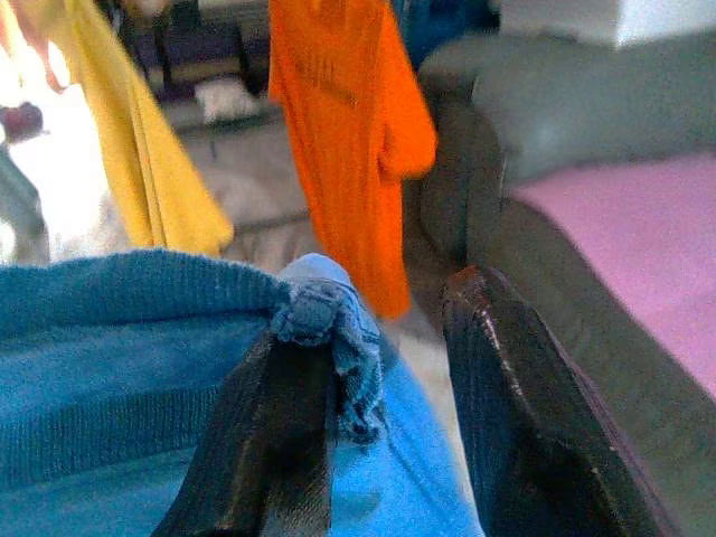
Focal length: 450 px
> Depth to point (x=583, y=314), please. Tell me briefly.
Looks like 0.612 meters.
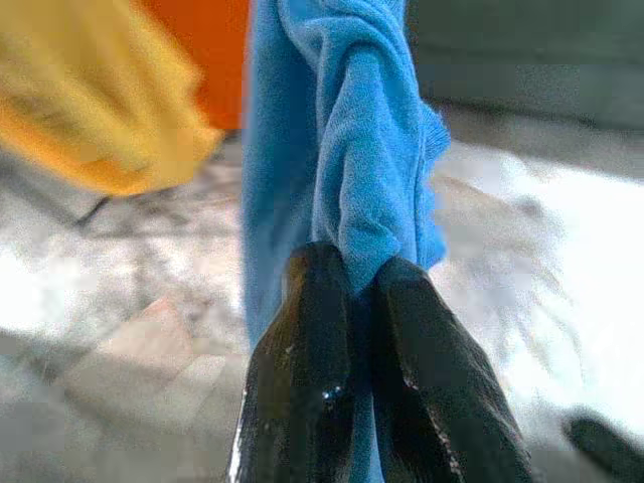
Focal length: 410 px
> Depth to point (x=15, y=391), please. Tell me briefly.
Looks like 0.923 meters.
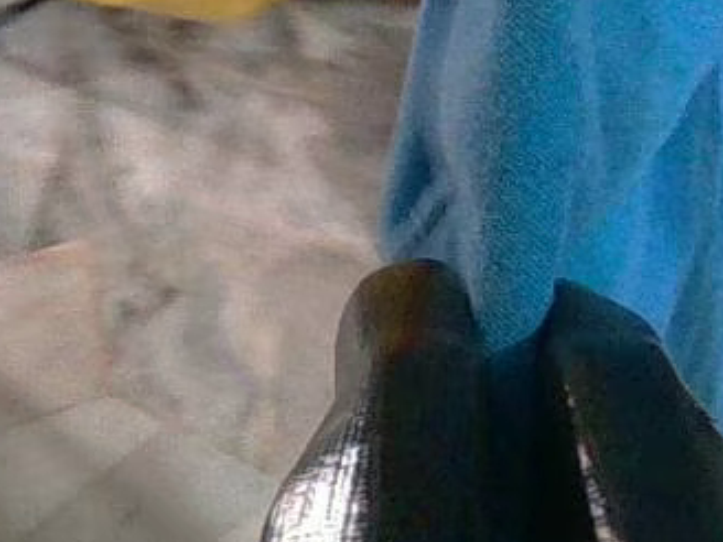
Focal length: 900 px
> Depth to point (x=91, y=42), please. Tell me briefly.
Looks like 1.150 meters.
